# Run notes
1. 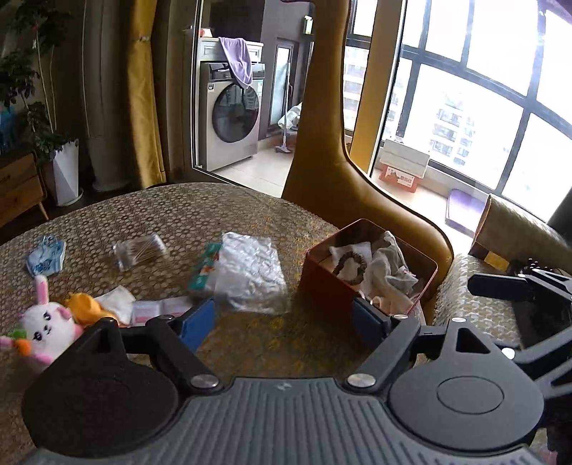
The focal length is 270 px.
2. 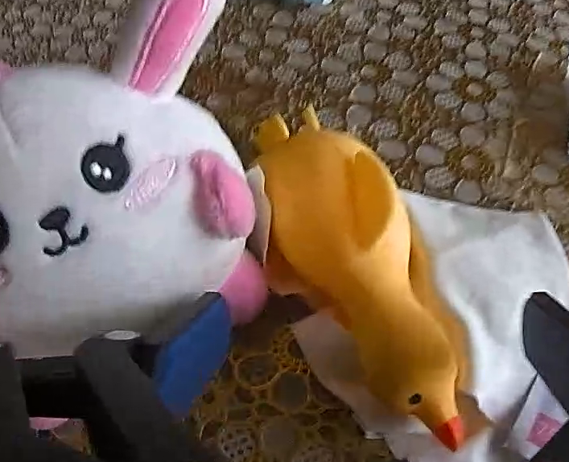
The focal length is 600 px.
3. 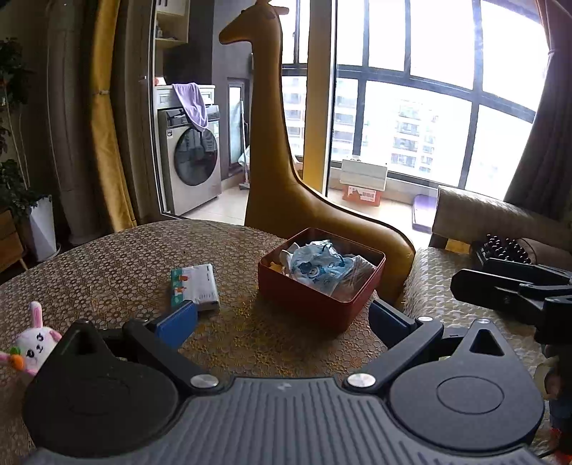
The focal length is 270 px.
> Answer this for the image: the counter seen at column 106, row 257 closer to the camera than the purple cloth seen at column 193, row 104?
yes
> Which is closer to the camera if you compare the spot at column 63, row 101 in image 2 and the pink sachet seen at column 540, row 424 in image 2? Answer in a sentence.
Between the pink sachet seen at column 540, row 424 in image 2 and the spot at column 63, row 101 in image 2, the nearer to the camera turns out to be the spot at column 63, row 101 in image 2.
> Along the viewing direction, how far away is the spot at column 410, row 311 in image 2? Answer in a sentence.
The spot at column 410, row 311 in image 2 sits 16.6 cm from the camera.
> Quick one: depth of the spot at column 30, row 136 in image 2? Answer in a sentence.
The distance between the camera and the spot at column 30, row 136 in image 2 comes out to 13.1 cm.
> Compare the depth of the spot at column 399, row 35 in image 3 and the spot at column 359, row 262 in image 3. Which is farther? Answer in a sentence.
Of the pair the spot at column 399, row 35 in image 3 and the spot at column 359, row 262 in image 3, the one farther out is the spot at column 399, row 35 in image 3.
